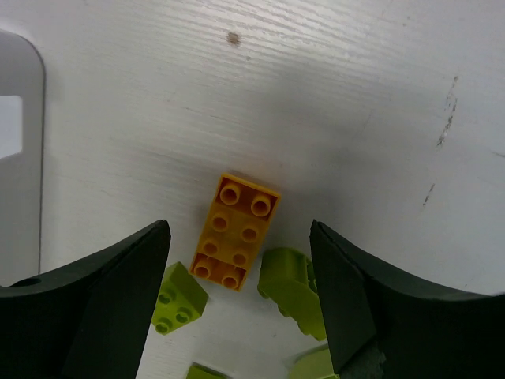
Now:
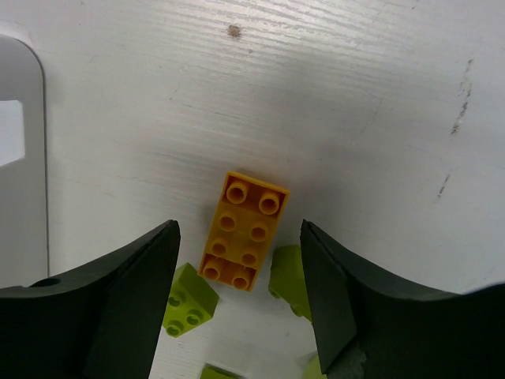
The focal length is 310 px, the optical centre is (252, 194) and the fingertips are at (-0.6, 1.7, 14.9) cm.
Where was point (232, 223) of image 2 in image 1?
[224, 224]
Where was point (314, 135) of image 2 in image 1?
[306, 141]
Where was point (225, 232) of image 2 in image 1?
[217, 232]
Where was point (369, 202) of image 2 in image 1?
[358, 208]
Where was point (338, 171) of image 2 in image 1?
[329, 177]
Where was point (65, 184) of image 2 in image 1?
[60, 180]
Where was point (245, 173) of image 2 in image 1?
[238, 175]
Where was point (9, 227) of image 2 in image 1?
[4, 220]
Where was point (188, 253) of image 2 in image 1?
[180, 252]
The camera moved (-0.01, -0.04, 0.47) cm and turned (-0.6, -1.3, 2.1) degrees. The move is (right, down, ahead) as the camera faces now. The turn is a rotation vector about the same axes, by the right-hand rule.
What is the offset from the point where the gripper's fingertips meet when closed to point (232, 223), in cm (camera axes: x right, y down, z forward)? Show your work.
In image 1: (224, 224)
Lens distortion: small
Corrected for the turn = (224, 224) rotated by (0.6, 1.3, -2.1) degrees = (232, 222)
Shift in y = 222 - 223 = -1 px, too small to triangulate
Depth by eye ≈ 15.3 cm
Right of the camera = (x - centre x) · depth / focal length = (232 - 252) · 15.3 / 310 = -1.0 cm
Down from the camera = (y - centre y) · depth / focal length = (223 - 194) · 15.3 / 310 = 1.4 cm
Offset = (right, down, depth) - fingertips = (-1.0, 1.4, 15.3) - (-0.6, 1.7, 14.9) = (-0.4, -0.3, 0.4) cm
Between the fingers? yes
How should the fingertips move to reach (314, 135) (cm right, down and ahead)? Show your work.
In image 1: (306, 141)
Lens distortion: small
Corrected for the turn = (306, 141) rotated by (0.6, 1.3, -2.1) degrees = (311, 135)
Shift in x = 311 - 314 = -3 px, too small to triangulate
Depth by eye ≈ 15.4 cm
Right of the camera = (x - centre x) · depth / focal length = (314 - 252) · 15.4 / 310 = 3.1 cm
Down from the camera = (y - centre y) · depth / focal length = (135 - 194) · 15.4 / 310 = -2.9 cm
Offset = (right, down, depth) - fingertips = (3.1, -2.9, 15.4) - (-0.6, 1.7, 14.9) = (3.7, -4.6, 0.5) cm
Between the fingers? no
